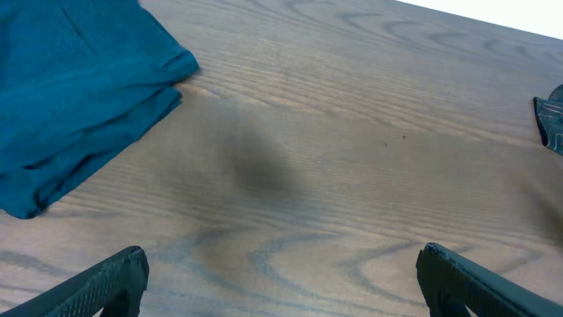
What's nearer the camera in this picture, pixel x=379, y=261 or pixel x=500, y=47?
Answer: pixel x=379, y=261
Depth-wise, which is further back, pixel x=311, y=36 or pixel x=56, y=81?
Answer: pixel x=311, y=36
Range to pixel x=291, y=246? Say it as you would aloud.
Answer: thirty-four centimetres
